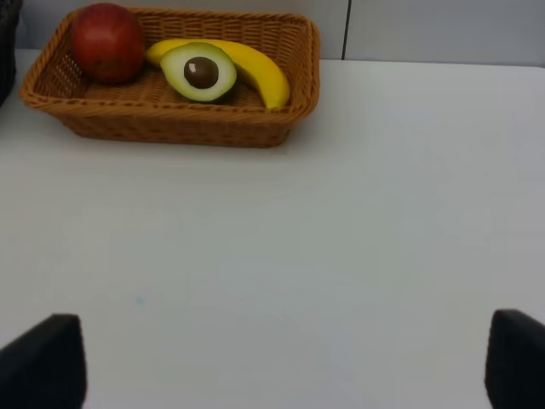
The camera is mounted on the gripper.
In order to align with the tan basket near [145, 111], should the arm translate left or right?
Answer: left
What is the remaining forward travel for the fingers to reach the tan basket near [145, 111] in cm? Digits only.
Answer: 38.7
